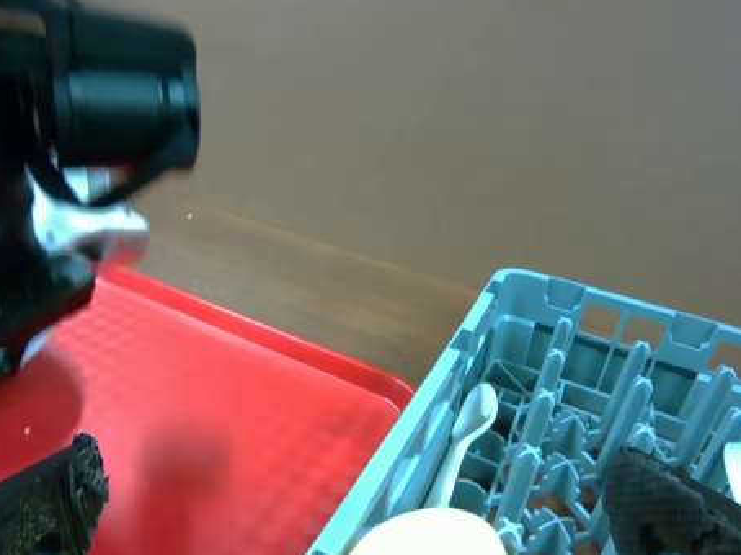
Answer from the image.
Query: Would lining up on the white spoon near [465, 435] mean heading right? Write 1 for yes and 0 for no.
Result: 1
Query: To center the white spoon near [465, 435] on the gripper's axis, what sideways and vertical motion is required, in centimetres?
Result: right: 7.1; down: 16.3
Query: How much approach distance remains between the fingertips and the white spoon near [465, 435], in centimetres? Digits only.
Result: 19.7
